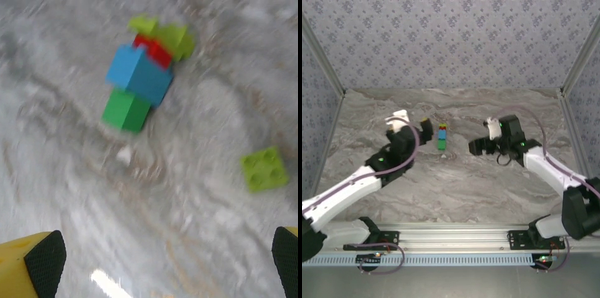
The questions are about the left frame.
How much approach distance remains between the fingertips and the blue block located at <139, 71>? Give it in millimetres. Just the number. 175
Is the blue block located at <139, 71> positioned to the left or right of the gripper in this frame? left
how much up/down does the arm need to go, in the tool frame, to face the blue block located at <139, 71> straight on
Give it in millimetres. 40 up
